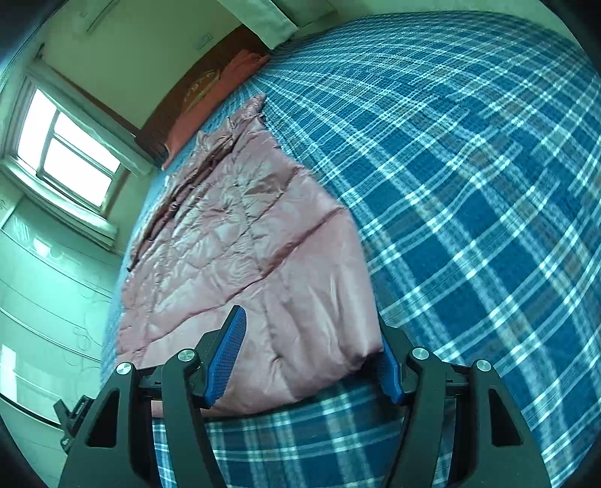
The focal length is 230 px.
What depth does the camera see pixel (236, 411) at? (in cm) Pixel (236, 411) sits about 12.6 centimeters away.
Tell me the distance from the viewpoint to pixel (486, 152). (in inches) Maybe 4.6 inches.
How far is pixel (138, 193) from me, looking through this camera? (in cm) About 223.9 centimeters from the camera.
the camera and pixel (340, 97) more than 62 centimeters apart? nope
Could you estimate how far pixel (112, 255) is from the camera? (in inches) Its depth is about 98.5 inches.
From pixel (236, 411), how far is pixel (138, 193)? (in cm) The distance is about 299.8 centimeters.
